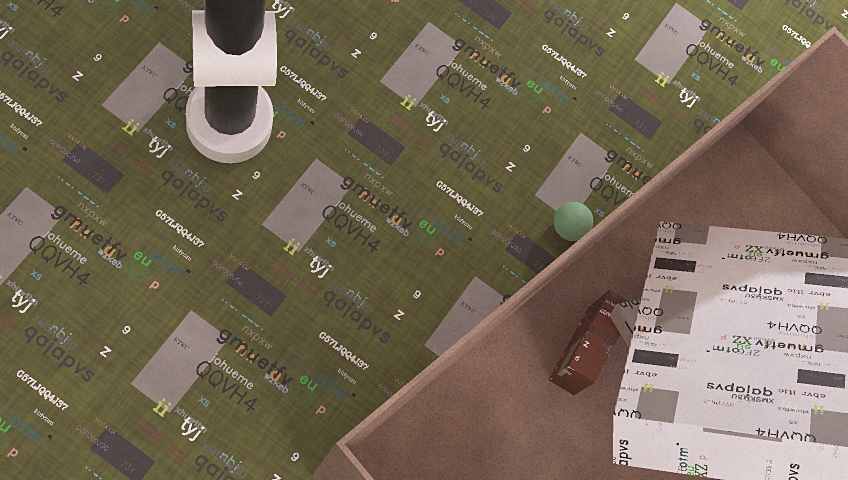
[request] What's the depth of the ball located at 573,221 in this frame? Answer in a sentence.
[reply] The ball located at 573,221 is at a depth of 1.27 meters.
[request] I want to know how far the box located at 588,346 is from the camera. Answer in a sentence.
[reply] The picture puts the box located at 588,346 at a depth of 1.19 meters.
[request] What depth would a depth sensor at the camera report for the spot at 805,89? Answer in a sentence.
[reply] The camera is separated from the spot at 805,89 by 1.25 meters.
[request] What's the distance to the spot at 331,47 from the camera position? Answer in a sentence.
[reply] The spot at 331,47 has a depth from the camera of 1.32 meters.
[request] Along the viewing direction, how far away is the spot at 278,271? Answer in a sentence.
[reply] The depth of the spot at 278,271 is 1.24 meters.
